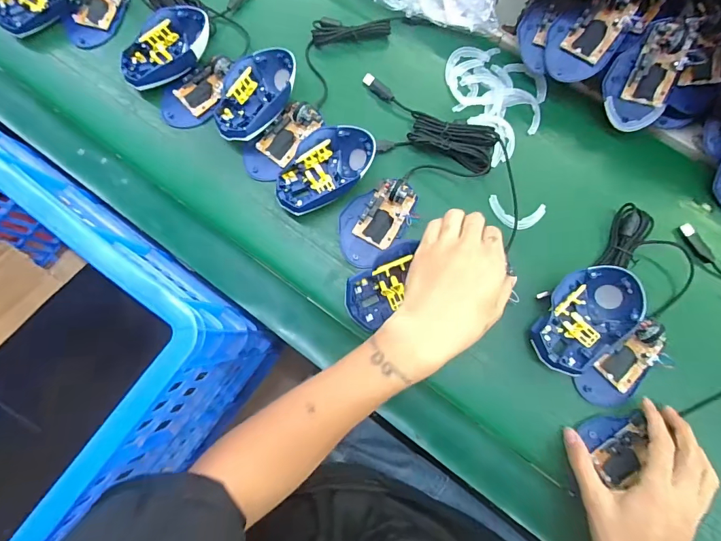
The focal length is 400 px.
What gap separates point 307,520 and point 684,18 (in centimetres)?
64.0

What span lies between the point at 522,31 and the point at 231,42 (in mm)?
357

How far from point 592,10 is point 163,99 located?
0.500m

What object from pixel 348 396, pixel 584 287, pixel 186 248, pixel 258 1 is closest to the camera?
pixel 348 396

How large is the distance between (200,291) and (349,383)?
0.233 metres

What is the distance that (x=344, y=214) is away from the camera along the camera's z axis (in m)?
0.456

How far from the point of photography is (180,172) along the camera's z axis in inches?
18.71

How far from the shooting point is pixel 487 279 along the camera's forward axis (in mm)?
327

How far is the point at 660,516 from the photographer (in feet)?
1.112

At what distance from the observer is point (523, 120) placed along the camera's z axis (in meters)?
0.470

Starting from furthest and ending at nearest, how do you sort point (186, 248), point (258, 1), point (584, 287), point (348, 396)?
point (258, 1) → point (186, 248) → point (584, 287) → point (348, 396)

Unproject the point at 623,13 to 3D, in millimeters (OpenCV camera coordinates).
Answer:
(274, -268, 391)

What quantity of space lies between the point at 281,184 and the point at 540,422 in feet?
1.220

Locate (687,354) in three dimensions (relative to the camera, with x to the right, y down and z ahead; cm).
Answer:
(39.3, 9.9, 48.3)

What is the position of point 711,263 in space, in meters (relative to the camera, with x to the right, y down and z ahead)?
(0.380, -0.010, 0.427)

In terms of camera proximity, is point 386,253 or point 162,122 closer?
point 386,253

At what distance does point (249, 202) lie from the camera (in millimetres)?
467

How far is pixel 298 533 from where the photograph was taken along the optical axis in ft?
1.369

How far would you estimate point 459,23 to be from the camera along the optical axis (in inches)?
18.12

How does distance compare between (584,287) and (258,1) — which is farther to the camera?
(258,1)

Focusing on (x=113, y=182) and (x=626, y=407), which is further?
(x=113, y=182)

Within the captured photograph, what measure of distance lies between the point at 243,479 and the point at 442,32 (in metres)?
0.526

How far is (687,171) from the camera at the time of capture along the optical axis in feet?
1.474
